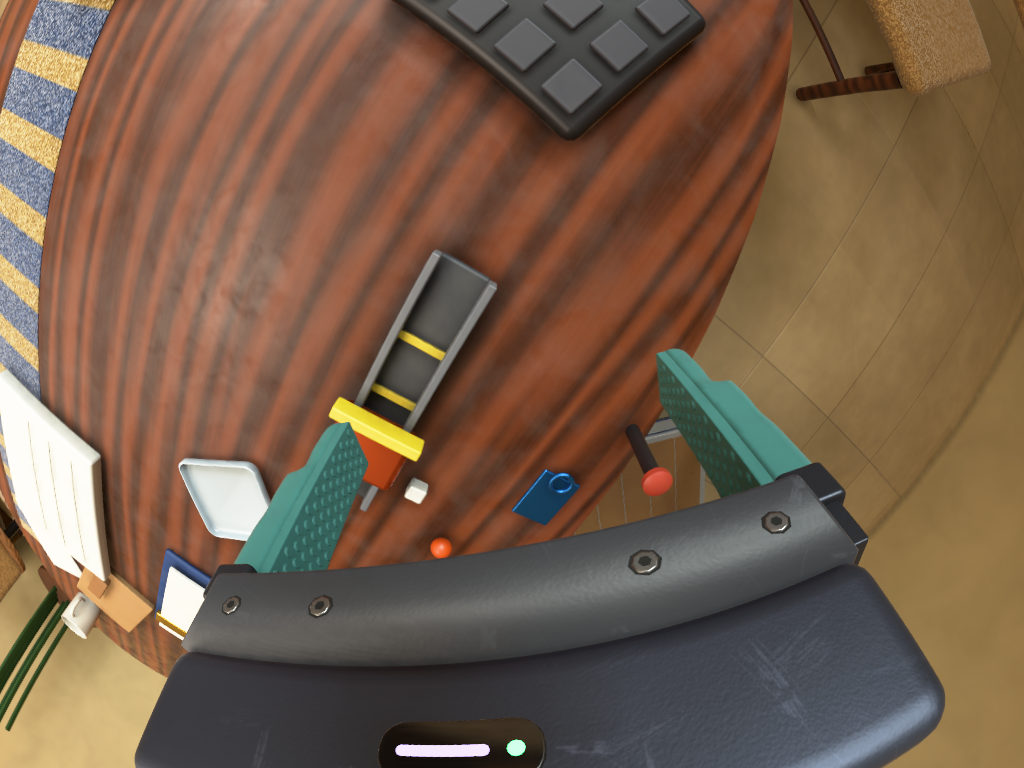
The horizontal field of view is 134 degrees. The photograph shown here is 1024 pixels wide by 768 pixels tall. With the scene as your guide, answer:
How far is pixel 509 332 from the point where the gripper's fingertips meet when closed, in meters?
0.250

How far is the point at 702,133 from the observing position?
317 mm

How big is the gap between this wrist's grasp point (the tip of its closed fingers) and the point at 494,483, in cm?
33.3

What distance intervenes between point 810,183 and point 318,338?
140.6cm

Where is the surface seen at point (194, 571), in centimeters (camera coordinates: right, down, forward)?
(-52.2, 30.8, 54.0)

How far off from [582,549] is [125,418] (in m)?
0.646

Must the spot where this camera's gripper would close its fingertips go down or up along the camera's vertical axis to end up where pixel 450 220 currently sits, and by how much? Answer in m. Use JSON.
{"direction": "up", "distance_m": 0.149}

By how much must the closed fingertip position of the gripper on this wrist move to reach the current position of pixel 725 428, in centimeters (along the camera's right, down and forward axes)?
(5.5, 0.1, -5.5)

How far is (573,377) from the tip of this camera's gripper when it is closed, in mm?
272

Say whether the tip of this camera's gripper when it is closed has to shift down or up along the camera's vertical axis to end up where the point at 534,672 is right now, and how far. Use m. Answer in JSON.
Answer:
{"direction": "down", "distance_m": 0.024}

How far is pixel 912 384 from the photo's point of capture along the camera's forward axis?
1355 millimetres

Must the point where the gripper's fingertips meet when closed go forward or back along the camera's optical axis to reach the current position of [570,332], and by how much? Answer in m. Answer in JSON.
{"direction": "forward", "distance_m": 0.245}

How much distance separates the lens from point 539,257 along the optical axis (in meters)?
0.367

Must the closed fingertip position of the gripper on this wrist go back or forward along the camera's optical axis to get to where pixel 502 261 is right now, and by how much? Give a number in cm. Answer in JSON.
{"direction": "forward", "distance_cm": 21.5}

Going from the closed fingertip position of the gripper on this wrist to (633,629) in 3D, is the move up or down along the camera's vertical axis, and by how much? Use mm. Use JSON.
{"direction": "down", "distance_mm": 20}

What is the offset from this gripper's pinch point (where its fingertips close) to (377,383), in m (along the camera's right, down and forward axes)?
(-0.122, -0.010, 0.241)

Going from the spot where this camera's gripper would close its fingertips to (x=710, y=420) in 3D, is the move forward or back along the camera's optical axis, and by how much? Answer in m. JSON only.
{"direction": "back", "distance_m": 0.050}

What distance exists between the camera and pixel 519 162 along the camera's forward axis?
33.1 cm

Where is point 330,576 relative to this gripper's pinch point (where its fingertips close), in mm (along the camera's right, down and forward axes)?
(-28, 23, -87)

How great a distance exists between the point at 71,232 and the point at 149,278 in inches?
6.42
